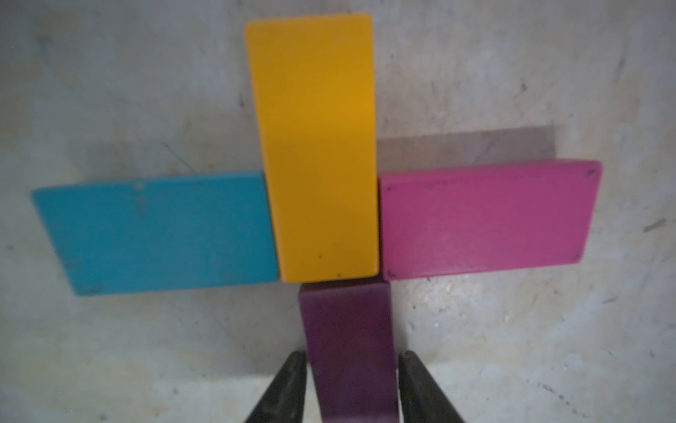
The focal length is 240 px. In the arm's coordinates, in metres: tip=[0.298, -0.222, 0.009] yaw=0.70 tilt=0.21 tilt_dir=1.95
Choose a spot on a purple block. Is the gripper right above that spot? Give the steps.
Purple block: pixel (347, 323)
Going straight down, the gripper lands at: (345, 355)
Error right in the image ≈ -0.001 m
Error up in the image ≈ 0.027 m
Image right, in the arm's axes = (cos(yaw), sin(yaw)) = (cos(0.70), sin(0.70)) = (0.765, 0.644)
Image up, in the arm's axes = (-sin(yaw), cos(yaw)) = (-0.644, 0.765)
Move = error right × image right + error up × image up = -0.001 × (0.765, 0.644) + 0.027 × (-0.644, 0.765) = (-0.018, 0.020) m
Target = tip + move = (0.298, -0.222) + (-0.018, 0.020) = (0.280, -0.202) m
Length of the move = √((-0.018)² + 0.020²) = 0.027 m
Lined up (within 0.02 m)? 0.027 ≥ 0.02, so no
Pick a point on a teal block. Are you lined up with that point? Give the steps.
Teal block: pixel (153, 234)
Going straight down, the gripper lands at: (345, 355)
Error right in the image ≈ -0.051 m
Error up in the image ≈ 0.055 m
Image right, in the arm's axes = (cos(yaw), sin(yaw)) = (cos(0.70), sin(0.70)) = (0.765, 0.644)
Image up, in the arm's axes = (-sin(yaw), cos(yaw)) = (-0.644, 0.765)
Move = error right × image right + error up × image up = -0.051 × (0.765, 0.644) + 0.055 × (-0.644, 0.765) = (-0.074, 0.009) m
Target = tip + move = (0.298, -0.222) + (-0.074, 0.009) = (0.224, -0.213) m
Length of the move = √((-0.074)² + 0.009²) = 0.075 m
Lined up (within 0.02 m)? 0.075 ≥ 0.02, so no
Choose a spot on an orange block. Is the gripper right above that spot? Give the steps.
Orange block: pixel (314, 146)
Going straight down, the gripper lands at: (345, 355)
Error right in the image ≈ -0.009 m
Error up in the image ≈ 0.075 m
Image right, in the arm's axes = (cos(yaw), sin(yaw)) = (cos(0.70), sin(0.70)) = (0.765, 0.644)
Image up, in the arm's axes = (-sin(yaw), cos(yaw)) = (-0.644, 0.765)
Move = error right × image right + error up × image up = -0.009 × (0.765, 0.644) + 0.075 × (-0.644, 0.765) = (-0.055, 0.052) m
Target = tip + move = (0.298, -0.222) + (-0.055, 0.052) = (0.243, -0.170) m
Length of the move = √((-0.055)² + 0.052²) = 0.076 m
Lined up (within 0.02 m)? 0.076 ≥ 0.02, so no
